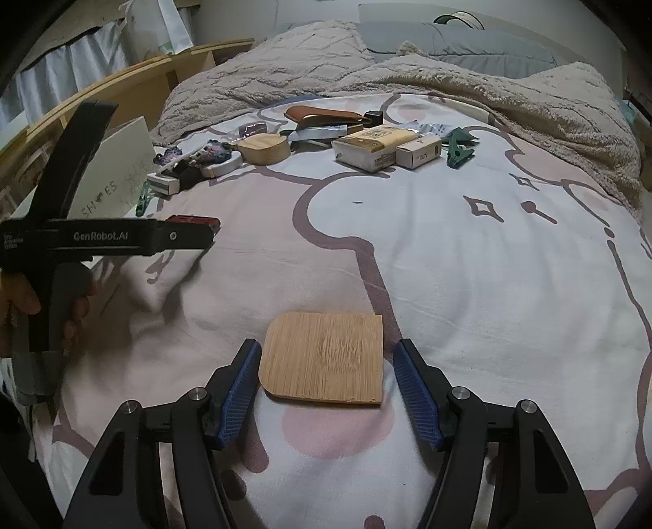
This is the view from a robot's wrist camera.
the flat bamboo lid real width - 5.2 cm.
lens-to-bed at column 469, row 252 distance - 13.3 cm.
